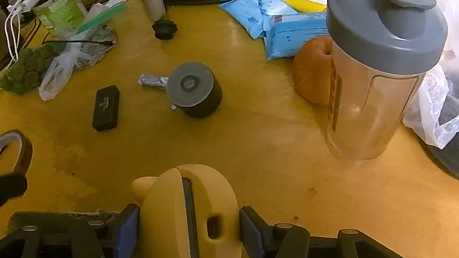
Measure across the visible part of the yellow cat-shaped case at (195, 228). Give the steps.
True size: about 4.3 cm
Edges: (139, 233), (238, 225)
Apparent size = sqrt((238 - 139)^2 + (233 - 225)^2) = 99 px
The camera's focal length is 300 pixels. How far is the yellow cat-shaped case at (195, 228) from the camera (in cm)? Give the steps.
Depth = focal length * true size / apparent size = 300 * 4.3 / 99 = 13.0 cm
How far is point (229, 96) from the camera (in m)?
0.37
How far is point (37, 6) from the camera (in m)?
0.49
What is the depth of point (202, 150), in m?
0.34
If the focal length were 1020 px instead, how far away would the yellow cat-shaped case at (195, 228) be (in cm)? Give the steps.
Depth = focal length * true size / apparent size = 1020 * 4.3 / 99 = 44.3 cm
